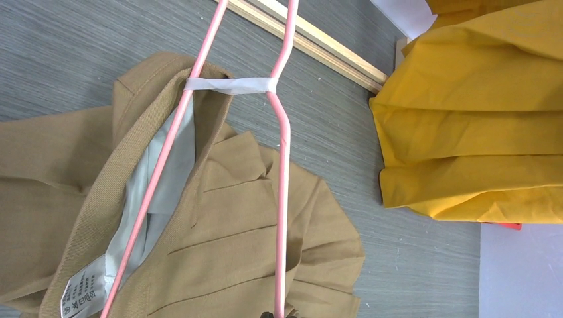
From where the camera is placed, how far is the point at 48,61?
0.713ft

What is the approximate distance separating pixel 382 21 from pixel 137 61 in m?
0.359

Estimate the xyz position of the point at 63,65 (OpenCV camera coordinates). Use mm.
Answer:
(-171, -75, 223)

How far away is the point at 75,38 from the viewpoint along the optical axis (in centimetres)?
22.4

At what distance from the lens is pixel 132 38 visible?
0.247 meters

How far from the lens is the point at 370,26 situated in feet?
1.374

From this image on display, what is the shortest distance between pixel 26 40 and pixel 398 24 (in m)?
0.463

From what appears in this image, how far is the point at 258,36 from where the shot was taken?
319mm

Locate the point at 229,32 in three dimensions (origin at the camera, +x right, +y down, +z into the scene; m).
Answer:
(-0.054, -0.135, 0.298)

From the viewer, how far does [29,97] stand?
0.215 m

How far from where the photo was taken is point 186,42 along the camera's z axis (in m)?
0.275

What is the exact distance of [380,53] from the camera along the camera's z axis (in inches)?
17.36

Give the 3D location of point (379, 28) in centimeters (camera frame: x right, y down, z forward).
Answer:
(14.9, -20.1, 43.3)

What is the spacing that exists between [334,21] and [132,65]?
25.6 cm

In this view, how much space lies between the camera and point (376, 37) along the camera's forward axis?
0.430 metres

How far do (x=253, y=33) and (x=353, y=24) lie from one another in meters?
0.163
